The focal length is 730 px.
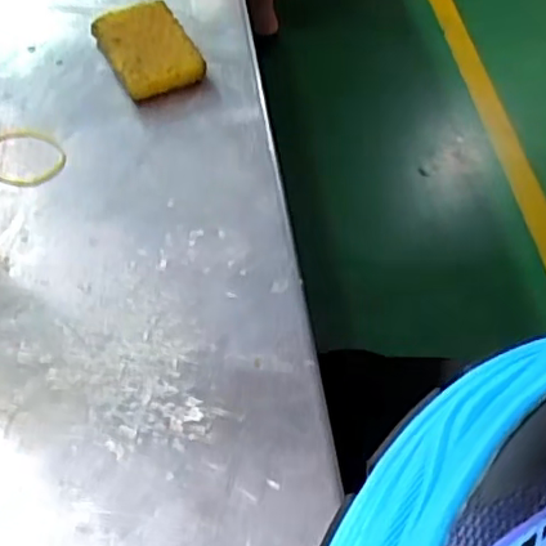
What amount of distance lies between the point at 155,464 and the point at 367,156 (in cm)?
108.5

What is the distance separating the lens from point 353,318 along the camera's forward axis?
118.3cm

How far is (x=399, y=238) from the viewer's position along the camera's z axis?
48.46 inches

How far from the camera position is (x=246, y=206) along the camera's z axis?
13.47 inches

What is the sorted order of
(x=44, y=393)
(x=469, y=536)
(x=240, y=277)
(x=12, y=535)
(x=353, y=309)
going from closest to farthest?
(x=469, y=536)
(x=12, y=535)
(x=44, y=393)
(x=240, y=277)
(x=353, y=309)

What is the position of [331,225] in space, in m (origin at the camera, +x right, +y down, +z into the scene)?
(0.096, -0.077, 1.202)

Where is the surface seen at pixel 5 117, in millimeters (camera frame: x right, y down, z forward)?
(-131, -76, 367)

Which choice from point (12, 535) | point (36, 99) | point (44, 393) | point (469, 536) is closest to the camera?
point (469, 536)

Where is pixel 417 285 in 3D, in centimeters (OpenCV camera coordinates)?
(24.1, 2.0, 121.2)

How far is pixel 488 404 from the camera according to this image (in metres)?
0.189

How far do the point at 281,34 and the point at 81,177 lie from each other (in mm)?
1153

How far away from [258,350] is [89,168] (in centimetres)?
12.8

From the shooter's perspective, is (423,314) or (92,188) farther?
(423,314)

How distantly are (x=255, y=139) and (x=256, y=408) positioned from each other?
0.146 metres

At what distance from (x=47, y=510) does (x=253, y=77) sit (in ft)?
0.782

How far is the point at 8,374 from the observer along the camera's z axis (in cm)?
29.1

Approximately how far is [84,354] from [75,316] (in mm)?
19

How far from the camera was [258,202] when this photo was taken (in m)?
0.344

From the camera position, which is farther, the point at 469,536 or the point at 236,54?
the point at 236,54

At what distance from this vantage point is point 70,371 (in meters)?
0.293

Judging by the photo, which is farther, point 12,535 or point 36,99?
point 36,99

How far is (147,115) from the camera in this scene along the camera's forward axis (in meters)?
0.378

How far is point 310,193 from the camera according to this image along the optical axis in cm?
120.9
